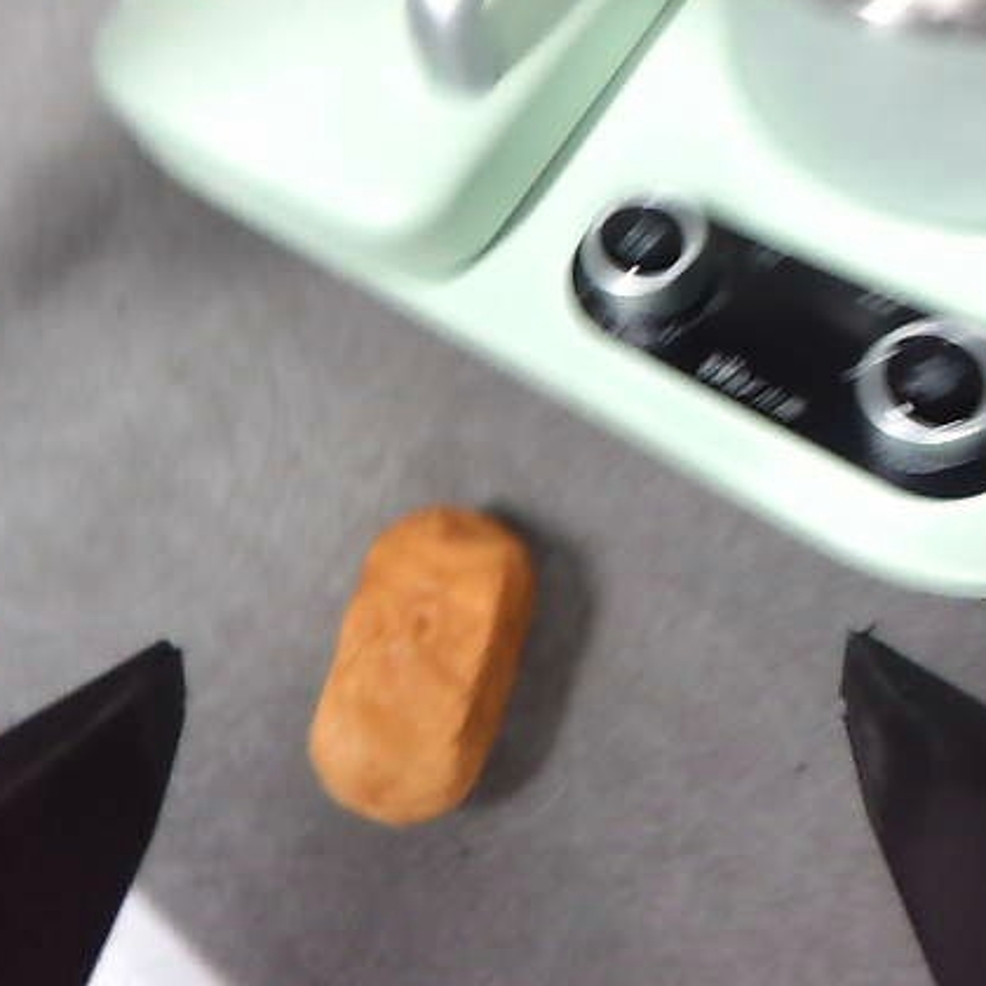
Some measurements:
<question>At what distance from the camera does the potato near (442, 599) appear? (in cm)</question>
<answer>30.0 cm</answer>
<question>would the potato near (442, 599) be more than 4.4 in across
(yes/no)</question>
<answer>No</answer>
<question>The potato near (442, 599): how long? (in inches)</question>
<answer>3.6 in</answer>
